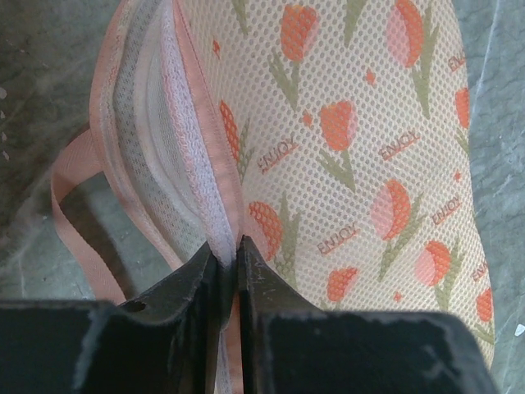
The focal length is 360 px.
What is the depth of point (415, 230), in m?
0.182
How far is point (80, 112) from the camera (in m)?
0.177
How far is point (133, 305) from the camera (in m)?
0.076
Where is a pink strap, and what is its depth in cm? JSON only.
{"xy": [76, 164], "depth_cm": 17.9}
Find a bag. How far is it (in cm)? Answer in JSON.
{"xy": [276, 135], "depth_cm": 15.6}
